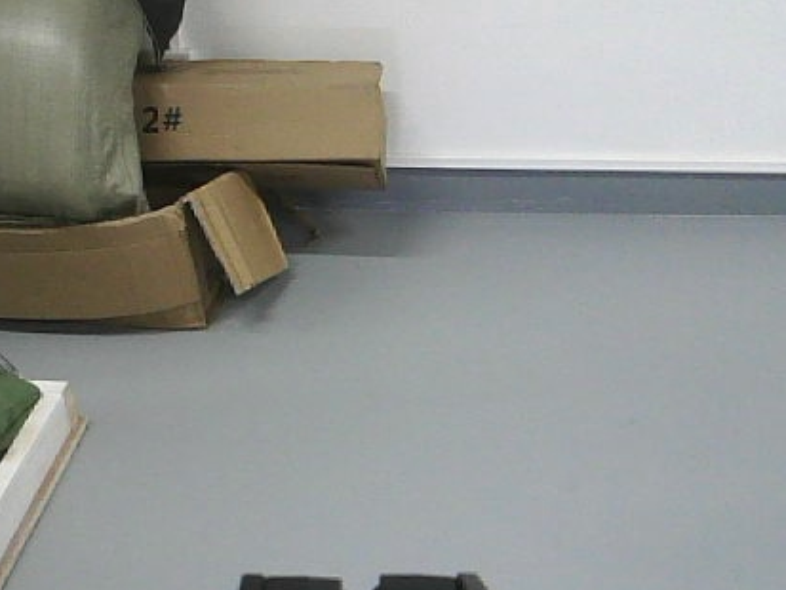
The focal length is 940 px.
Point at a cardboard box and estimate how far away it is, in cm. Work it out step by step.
Pixel: (297, 124)
Endpoints: (260, 61), (260, 185)
Apparent span = 185 − 61 = 124 px
Actual span ≈ 27.7 cm
Distance from the camera = focal length × actual span ÷ apparent span = 940 × 27.7 ÷ 124 = 210.0 cm
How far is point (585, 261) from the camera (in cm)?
208.8
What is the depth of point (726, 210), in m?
2.244
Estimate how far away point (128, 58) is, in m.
1.780
